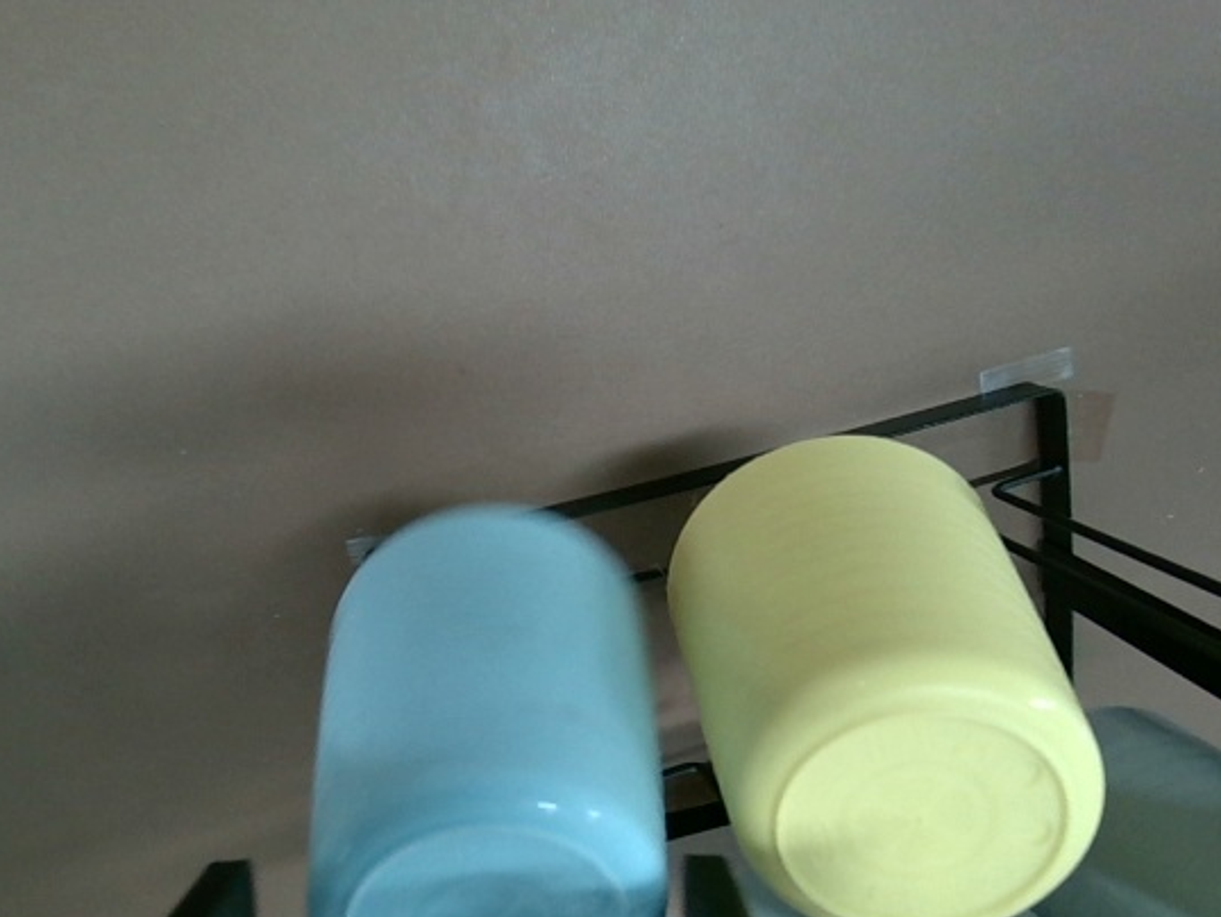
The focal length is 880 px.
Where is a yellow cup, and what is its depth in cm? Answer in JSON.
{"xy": [883, 682], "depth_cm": 12.9}
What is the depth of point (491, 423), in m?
0.272
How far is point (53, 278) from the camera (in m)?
0.246
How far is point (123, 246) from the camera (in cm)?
24.5
